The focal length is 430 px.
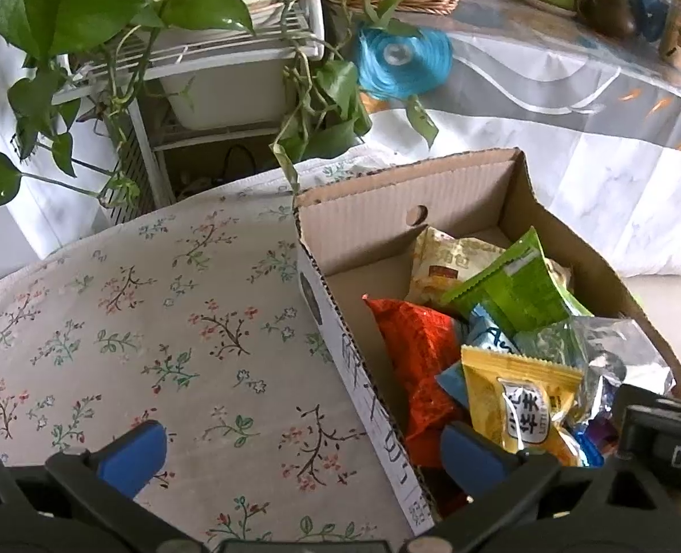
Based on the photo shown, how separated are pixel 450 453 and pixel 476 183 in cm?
24.1

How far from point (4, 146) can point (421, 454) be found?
40.8 centimetres

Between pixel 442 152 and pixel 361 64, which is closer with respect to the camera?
pixel 361 64

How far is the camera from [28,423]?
9.42 inches

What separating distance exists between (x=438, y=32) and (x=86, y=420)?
46.3cm

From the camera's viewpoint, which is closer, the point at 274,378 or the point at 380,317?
the point at 380,317

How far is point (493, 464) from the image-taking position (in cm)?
9.5

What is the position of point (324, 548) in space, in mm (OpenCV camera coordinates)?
(-2, 42, 56)

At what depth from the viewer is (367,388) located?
0.685ft

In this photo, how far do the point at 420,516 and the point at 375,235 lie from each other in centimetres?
19.1

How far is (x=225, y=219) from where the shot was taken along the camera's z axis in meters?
0.390

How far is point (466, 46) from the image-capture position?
385 millimetres

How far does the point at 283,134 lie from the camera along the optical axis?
35.4cm

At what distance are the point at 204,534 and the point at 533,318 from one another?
0.229 m

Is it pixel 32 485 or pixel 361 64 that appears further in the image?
pixel 361 64

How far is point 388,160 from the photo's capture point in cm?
45.7

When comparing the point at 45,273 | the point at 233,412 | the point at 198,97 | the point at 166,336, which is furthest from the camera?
the point at 198,97

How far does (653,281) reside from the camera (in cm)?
71.6

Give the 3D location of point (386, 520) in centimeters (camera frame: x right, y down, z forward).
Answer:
(2.8, 13.6, 21.2)

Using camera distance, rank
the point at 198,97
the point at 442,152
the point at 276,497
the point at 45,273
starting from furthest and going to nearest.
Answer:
the point at 198,97, the point at 442,152, the point at 45,273, the point at 276,497

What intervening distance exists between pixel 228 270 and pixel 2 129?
0.256 metres

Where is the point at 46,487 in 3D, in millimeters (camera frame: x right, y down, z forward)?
(-62, 44, 67)

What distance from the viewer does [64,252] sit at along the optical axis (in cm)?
36.8
